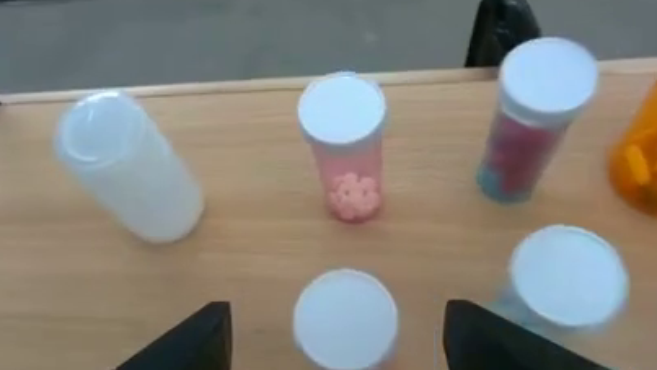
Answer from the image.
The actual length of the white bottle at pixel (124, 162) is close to 7 cm.
